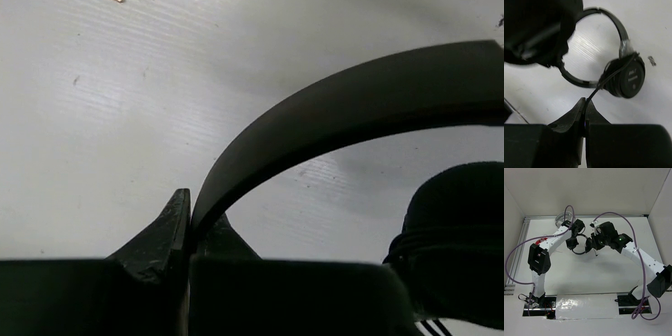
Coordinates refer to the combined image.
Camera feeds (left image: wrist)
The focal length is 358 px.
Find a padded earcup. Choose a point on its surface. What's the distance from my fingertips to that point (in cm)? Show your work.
Where the fingertips would meet: at (198, 202), depth ≈ 14.9 cm
Padded earcup: at (459, 232), depth ≈ 14.9 cm
Ahead = object depth − fingertip depth = 14.9 − 14.9 = 0.0 cm
Right of the fingertips ≈ 11.0 cm
Down from the fingertips ≈ 1.3 cm
Distance = √(ahead² + right² + down²) = √(0.0² + 11.0² + 1.3²) = 11.1 cm
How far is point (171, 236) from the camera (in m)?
0.10
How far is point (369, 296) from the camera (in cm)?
3.2
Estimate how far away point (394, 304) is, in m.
0.03
